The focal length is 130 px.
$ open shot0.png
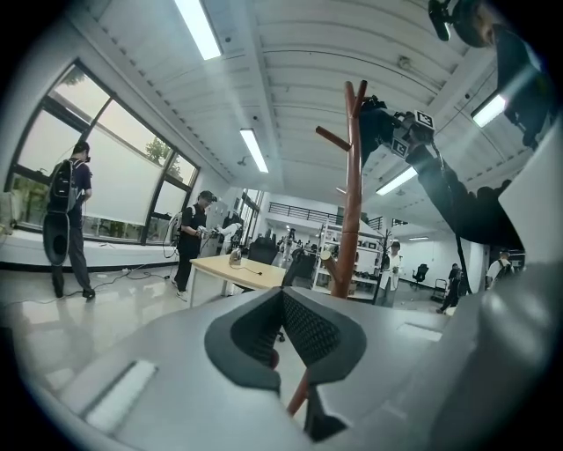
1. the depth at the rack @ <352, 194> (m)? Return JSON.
{"estimate_m": 0.24}
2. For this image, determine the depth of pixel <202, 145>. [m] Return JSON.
{"estimate_m": 2.47}
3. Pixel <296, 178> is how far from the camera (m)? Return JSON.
{"estimate_m": 3.29}
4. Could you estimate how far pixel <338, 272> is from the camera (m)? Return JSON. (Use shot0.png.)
{"estimate_m": 0.22}
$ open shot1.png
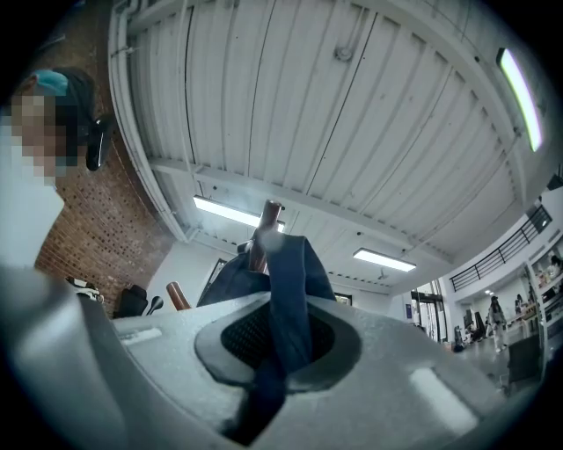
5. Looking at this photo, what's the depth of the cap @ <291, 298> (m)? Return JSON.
{"estimate_m": 0.09}
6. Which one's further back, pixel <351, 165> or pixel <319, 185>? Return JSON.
{"estimate": "pixel <319, 185>"}
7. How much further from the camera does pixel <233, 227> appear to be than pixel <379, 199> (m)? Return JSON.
{"estimate_m": 1.05}
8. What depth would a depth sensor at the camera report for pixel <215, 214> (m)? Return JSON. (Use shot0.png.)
{"estimate_m": 3.17}
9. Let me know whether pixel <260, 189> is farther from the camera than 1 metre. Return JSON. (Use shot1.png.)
{"estimate": true}
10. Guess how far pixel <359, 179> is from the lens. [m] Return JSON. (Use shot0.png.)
{"estimate_m": 0.24}
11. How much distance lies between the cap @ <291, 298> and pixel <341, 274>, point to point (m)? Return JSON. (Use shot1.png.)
{"estimate_m": 3.15}
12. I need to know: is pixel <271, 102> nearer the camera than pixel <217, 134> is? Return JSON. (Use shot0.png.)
{"estimate": true}
